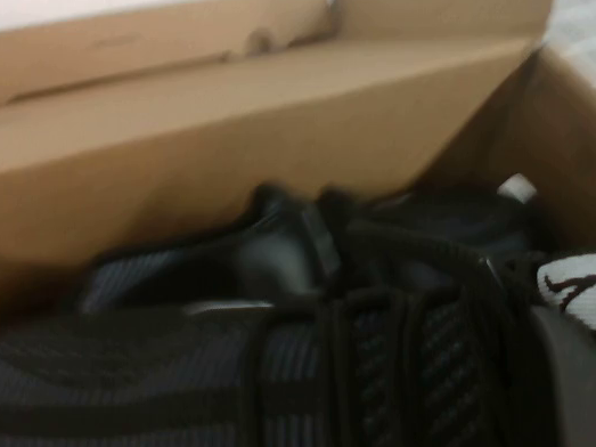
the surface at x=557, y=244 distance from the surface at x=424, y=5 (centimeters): 16.2
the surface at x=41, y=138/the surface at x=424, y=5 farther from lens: surface at x=424, y=5
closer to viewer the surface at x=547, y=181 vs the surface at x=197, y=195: surface at x=197, y=195
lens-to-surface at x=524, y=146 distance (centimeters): 37.3
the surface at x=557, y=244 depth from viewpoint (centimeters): 37.6
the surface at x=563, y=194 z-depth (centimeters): 36.3
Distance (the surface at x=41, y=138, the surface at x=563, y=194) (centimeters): 25.8
